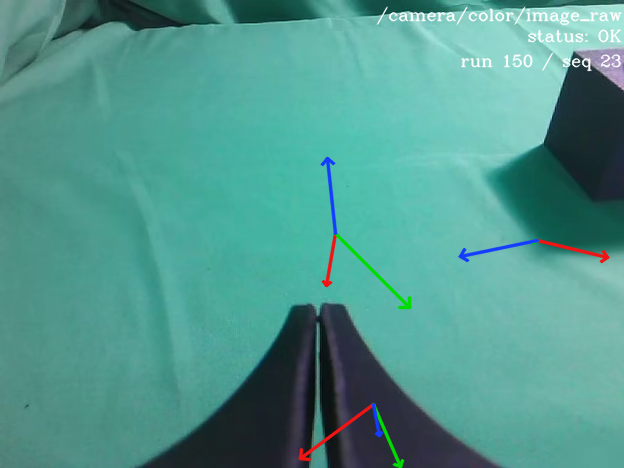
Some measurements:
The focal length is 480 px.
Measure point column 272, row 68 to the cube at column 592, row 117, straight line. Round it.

0.32 m.

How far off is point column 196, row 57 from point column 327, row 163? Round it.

0.26 m.

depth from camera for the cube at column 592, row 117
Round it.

0.33 m.

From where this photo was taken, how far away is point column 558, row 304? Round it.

0.27 m.

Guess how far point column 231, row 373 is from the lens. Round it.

0.26 m.

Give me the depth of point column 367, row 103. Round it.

0.46 m.

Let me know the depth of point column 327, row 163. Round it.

0.39 m.

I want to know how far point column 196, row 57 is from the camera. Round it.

0.56 m.

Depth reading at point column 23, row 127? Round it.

0.45 m.

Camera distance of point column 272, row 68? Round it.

0.53 m.

